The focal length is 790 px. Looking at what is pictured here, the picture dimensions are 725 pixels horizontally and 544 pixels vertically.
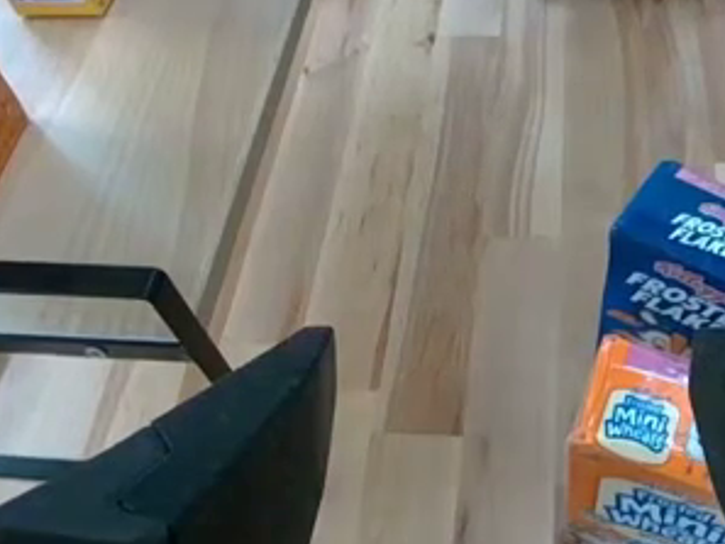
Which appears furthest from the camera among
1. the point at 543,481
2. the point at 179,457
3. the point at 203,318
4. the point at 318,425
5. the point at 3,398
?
the point at 3,398

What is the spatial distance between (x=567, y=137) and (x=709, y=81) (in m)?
0.102

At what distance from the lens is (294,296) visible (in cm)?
44.5

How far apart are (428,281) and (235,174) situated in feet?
0.532

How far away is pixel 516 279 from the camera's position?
423 mm

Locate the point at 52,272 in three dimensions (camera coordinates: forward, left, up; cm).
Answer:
(24.3, 9.0, 0.0)

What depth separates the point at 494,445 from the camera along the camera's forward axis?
14.76 inches

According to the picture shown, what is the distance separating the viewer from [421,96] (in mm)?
514

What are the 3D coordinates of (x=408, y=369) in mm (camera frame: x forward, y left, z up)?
(406, -25, -49)

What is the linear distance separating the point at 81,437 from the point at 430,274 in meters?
0.197

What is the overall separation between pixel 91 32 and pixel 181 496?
342mm

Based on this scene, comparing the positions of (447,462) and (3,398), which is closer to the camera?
(447,462)

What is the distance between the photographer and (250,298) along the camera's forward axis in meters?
0.450

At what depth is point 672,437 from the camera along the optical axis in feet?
0.774

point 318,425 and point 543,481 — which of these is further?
point 543,481

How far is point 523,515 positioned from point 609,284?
0.377 feet

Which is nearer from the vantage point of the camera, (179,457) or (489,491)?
(179,457)

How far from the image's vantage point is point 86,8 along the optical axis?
36.5 centimetres

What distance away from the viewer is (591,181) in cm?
44.9

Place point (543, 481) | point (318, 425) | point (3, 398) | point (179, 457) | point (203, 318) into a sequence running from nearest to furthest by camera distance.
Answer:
point (179, 457), point (318, 425), point (203, 318), point (543, 481), point (3, 398)

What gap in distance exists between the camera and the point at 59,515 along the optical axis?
2.44 inches

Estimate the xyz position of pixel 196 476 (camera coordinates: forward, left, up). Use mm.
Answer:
(68, 13, -17)

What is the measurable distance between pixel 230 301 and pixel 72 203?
0.506 feet
